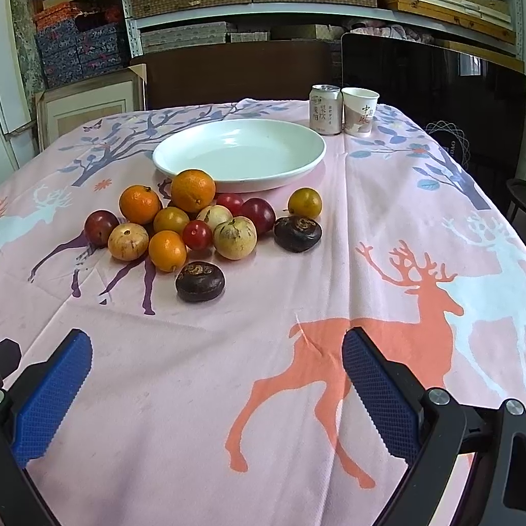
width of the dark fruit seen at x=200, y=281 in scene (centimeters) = 4.2
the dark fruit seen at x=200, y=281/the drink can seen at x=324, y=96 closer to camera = dark fruit
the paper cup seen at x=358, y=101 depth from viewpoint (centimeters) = 47.8
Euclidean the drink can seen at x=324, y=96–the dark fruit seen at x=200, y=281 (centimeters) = 43.8
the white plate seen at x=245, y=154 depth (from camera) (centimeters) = 48.3
